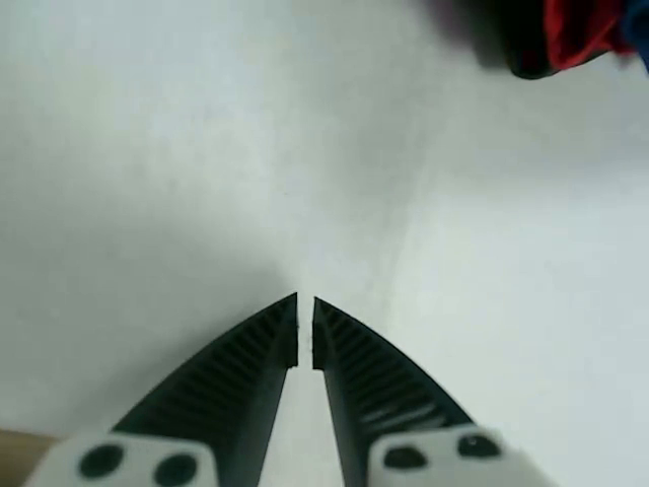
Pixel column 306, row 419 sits 13.6 cm from the camera.
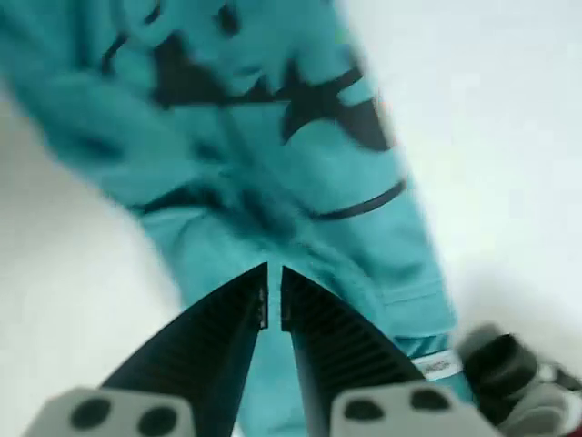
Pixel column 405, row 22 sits 16.7 cm from the camera.
